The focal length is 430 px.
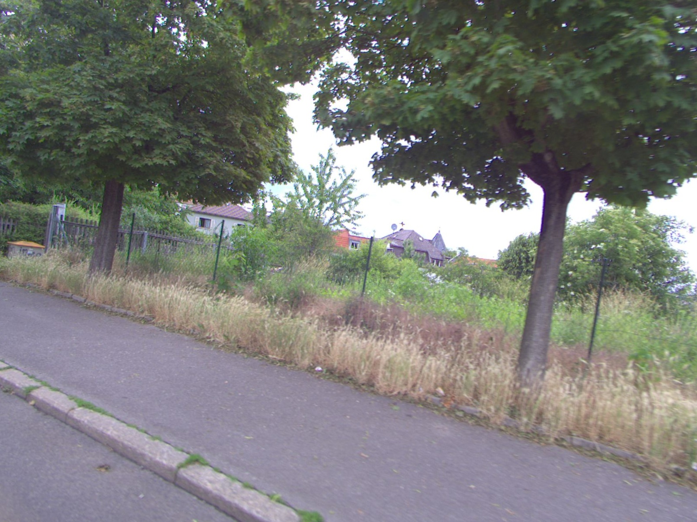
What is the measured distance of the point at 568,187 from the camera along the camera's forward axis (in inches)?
155

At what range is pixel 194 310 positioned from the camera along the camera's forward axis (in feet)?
22.0

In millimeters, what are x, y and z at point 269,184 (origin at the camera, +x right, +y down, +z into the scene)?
(-1615, -1510, 9057)

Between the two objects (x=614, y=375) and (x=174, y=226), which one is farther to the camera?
(x=174, y=226)

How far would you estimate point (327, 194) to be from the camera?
2132 cm

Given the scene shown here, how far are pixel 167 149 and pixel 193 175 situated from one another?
61cm

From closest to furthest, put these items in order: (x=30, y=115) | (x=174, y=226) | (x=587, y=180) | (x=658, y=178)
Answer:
1. (x=658, y=178)
2. (x=587, y=180)
3. (x=30, y=115)
4. (x=174, y=226)

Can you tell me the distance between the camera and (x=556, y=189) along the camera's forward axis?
3.93 metres

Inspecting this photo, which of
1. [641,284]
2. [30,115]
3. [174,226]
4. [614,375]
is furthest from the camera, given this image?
[174,226]

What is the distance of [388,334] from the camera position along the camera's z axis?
5.66m

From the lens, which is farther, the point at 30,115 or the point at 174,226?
the point at 174,226

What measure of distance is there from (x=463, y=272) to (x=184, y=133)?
16.1 meters

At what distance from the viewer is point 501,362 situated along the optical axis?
4954mm

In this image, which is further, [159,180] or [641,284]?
[641,284]

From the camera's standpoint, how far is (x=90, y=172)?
6.59 metres

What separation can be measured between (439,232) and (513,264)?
44.8 feet

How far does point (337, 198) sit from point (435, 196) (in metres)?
14.5

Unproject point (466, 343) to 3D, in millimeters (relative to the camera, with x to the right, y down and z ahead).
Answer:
(1490, 1005, 5308)

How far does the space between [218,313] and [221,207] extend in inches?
85.5

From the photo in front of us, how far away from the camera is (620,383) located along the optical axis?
4.25 m

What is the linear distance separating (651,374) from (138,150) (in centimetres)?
717

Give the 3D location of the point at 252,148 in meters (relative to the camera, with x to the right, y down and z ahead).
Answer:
(-1.64, -1.86, 7.59)

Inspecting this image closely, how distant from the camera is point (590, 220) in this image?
13.9 metres
